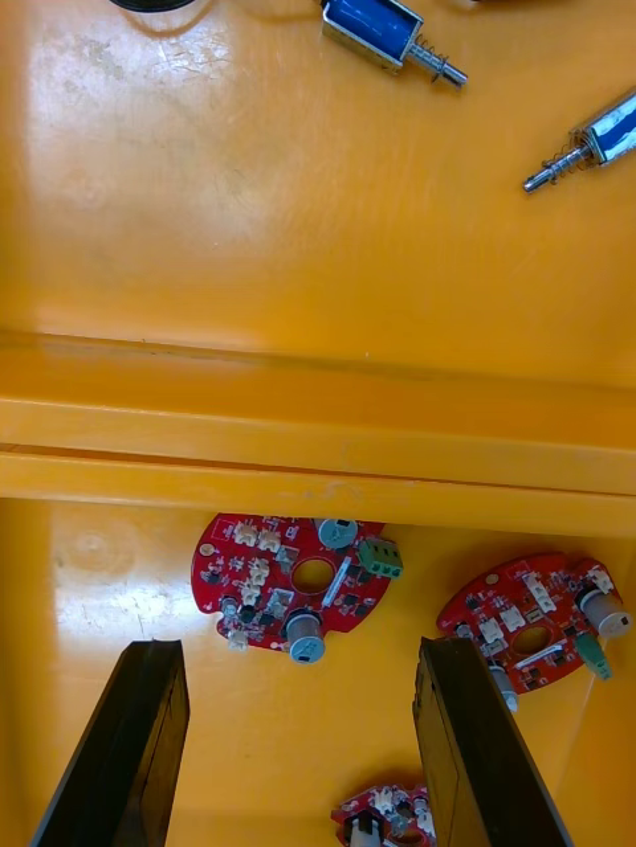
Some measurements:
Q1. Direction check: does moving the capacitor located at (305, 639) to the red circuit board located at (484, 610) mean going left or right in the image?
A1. Right.

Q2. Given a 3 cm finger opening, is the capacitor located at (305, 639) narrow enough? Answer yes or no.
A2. Yes.

